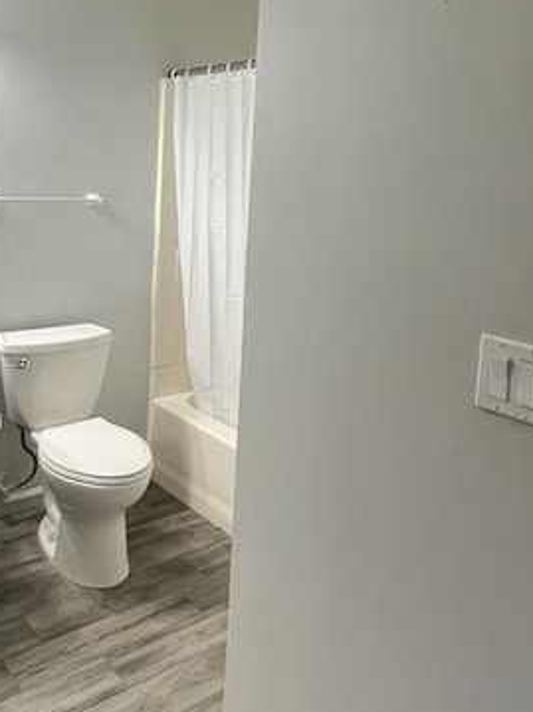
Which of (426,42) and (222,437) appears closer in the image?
(426,42)

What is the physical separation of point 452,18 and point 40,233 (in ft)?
6.65

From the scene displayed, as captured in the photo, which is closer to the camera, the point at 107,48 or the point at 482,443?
the point at 482,443

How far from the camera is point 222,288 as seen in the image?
2693 millimetres

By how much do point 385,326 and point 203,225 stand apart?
5.60 feet

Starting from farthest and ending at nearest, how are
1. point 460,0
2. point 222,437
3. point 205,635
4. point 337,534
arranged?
point 222,437
point 205,635
point 337,534
point 460,0

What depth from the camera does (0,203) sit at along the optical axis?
249 cm

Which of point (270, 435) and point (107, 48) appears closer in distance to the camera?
point (270, 435)

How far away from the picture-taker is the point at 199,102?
2.65 m

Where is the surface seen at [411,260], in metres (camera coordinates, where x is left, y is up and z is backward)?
(-0.24, 0.17, -1.12)

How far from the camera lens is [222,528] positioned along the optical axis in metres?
2.86

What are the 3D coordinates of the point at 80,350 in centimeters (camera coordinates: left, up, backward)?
(72, 5, -259)

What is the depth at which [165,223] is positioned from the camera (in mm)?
2981

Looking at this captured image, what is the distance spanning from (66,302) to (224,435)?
2.80ft

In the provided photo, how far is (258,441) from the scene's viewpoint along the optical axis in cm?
150

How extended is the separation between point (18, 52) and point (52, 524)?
174 centimetres

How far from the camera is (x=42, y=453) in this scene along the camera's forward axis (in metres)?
2.33

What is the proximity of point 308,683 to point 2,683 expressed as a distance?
0.99 m

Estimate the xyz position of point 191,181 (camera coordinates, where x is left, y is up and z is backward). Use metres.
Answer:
(0.32, 0.76, -2.77)

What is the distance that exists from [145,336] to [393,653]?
2.07m

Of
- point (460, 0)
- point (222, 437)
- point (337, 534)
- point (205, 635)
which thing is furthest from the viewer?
point (222, 437)

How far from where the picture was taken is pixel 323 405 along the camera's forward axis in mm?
1324

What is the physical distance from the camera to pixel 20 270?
2.61 m
